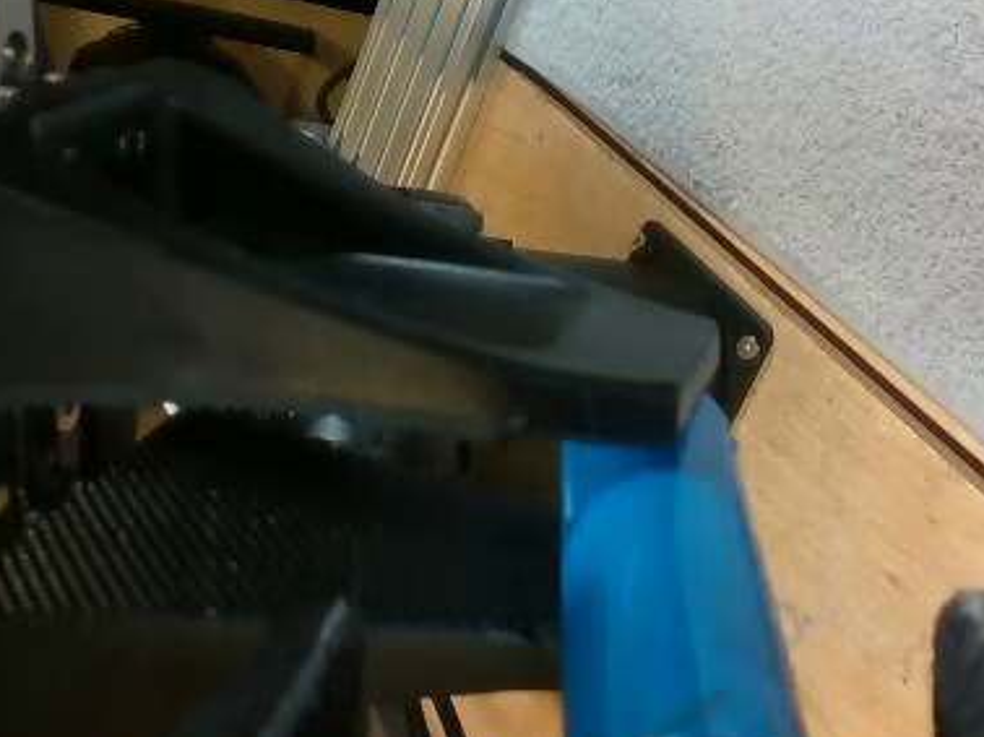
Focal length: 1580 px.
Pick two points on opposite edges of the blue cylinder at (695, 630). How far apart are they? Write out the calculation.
True span ~ 1.7 cm
Endpoints: (564, 635), (777, 628)
Span in pixels = sqrt((777 - 564)**2 + (635 - 628)**2) = 213 px
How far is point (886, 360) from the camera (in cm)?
49.1
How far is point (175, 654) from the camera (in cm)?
15.8
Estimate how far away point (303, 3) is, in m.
1.808
